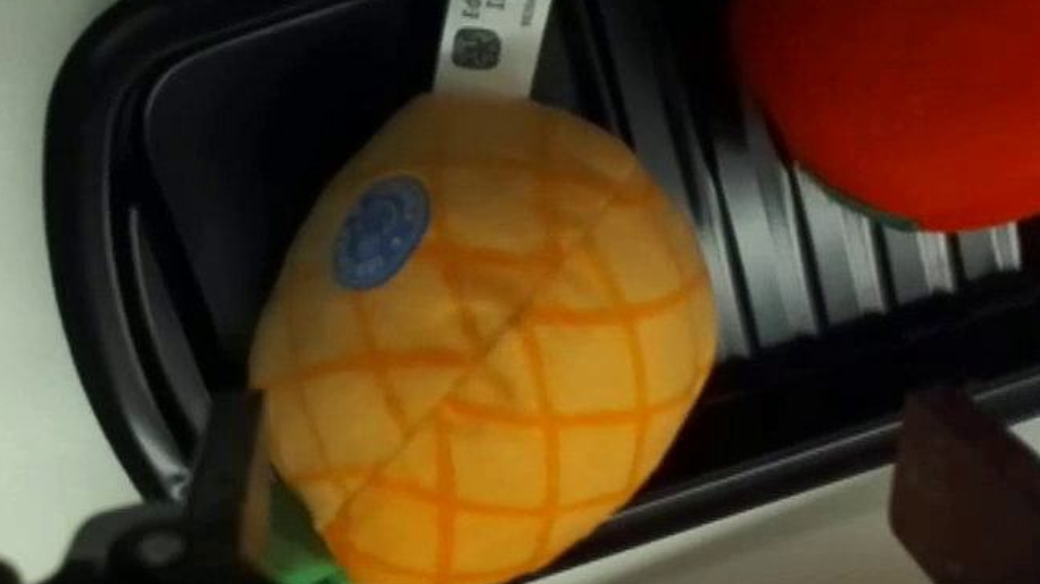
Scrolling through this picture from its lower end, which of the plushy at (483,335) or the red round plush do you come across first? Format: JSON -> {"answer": "the plushy"}
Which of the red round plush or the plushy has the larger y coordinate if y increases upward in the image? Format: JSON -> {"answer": "the red round plush"}
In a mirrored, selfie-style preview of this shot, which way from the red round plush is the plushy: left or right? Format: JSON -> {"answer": "right"}
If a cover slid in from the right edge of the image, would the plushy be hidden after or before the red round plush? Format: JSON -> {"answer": "after"}
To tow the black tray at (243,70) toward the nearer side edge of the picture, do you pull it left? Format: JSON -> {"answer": "yes"}
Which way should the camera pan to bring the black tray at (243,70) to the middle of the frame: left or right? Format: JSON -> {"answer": "left"}
